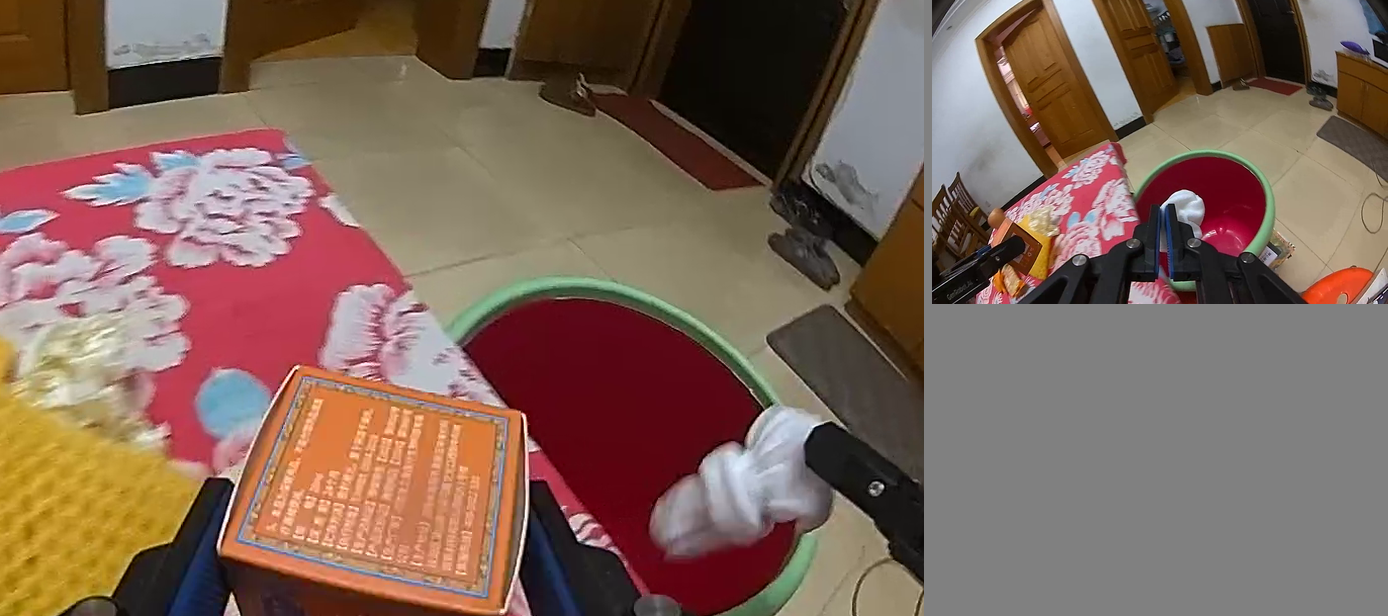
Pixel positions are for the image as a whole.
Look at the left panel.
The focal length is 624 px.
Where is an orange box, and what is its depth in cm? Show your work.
Pixel: (377, 494)
Edges: (234, 497), (520, 557)
Size in pixels = sqrt((520 - 234)^2 + (557 - 497)^2) = 292 px
Real size: about 4.7 cm
Distance = focal length * real size / size in pixels = 624 * 4.7 / 292 = 10.0 cm
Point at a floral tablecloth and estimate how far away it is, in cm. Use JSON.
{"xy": [190, 272], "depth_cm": 31.5}
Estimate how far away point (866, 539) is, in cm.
91.9
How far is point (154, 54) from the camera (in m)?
1.58
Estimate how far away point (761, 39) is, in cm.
204.8
